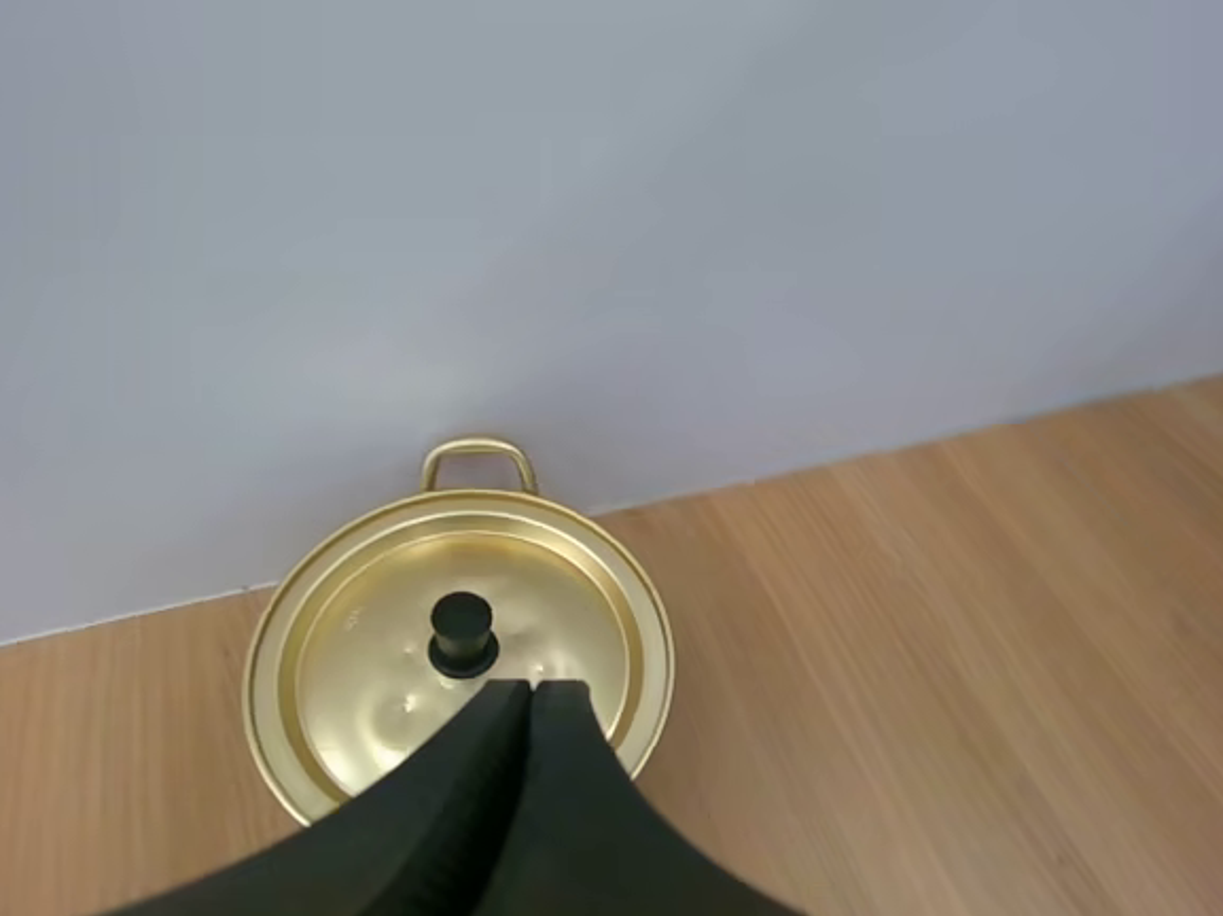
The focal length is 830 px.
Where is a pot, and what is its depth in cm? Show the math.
Location: (461, 662)
Opposite edges: (251, 649), (656, 590)
Size in the image = √((656 − 251)² + (649 − 590)²) = 409 px
Actual size ≈ 16.8 cm
Distance from the camera = focal length × actual size ÷ size in the image = 830 × 16.8 ÷ 409 = 34.1 cm
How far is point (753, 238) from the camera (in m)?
0.36
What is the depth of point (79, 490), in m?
0.34
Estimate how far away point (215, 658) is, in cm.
40.6
